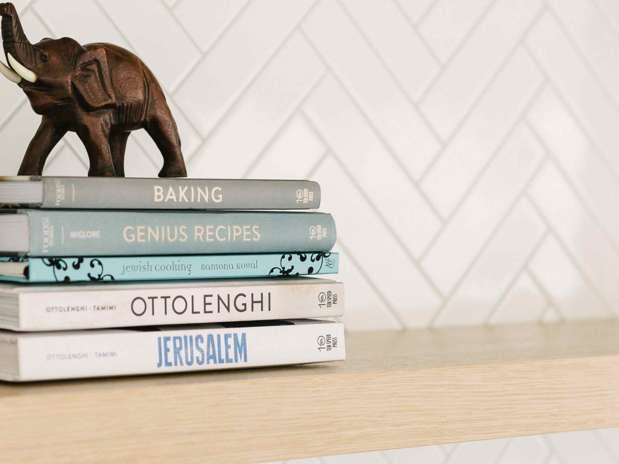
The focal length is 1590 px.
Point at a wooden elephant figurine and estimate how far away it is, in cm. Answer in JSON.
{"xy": [88, 99], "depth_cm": 129.8}
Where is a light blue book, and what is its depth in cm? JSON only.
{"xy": [142, 233], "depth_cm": 122.9}
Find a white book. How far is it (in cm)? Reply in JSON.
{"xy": [129, 349], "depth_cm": 120.2}
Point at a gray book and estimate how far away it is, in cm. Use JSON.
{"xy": [130, 192], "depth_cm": 123.3}
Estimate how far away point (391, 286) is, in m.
1.616
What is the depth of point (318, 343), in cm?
128.0
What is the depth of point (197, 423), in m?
1.170
